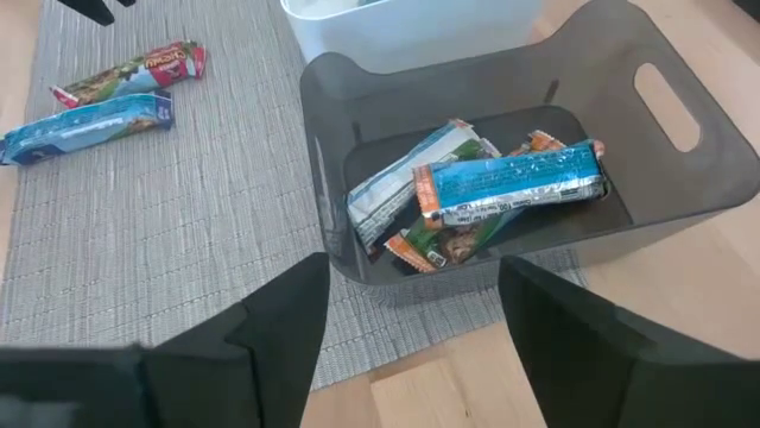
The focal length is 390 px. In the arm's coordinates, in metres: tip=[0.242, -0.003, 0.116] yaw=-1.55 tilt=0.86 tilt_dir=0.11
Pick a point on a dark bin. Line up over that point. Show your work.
Dark bin: at (665, 156)
Going straight down, the gripper lands at: (418, 351)
Error right in the image ≈ 0.141 m
Error up in the image ≈ 0.095 m
Image right, in the arm's axes = (cos(yaw), sin(yaw)) = (cos(-1.55), sin(-1.55)) = (0.021, -1.000)
Image up, in the arm's axes = (-sin(yaw), cos(yaw)) = (1.000, 0.021)
Move = error right × image right + error up × image up = 0.141 × (0.021, -1.000) + 0.095 × (1.000, 0.021) = (0.098, -0.139) m
Target = tip + move = (0.242, -0.003) + (0.098, -0.139) = (0.340, -0.142) m
Length of the move = √(0.098² + (-0.139)²) = 0.170 m
Lined up before moving (within 0.02 m)? 0.170 ≥ 0.02, so no
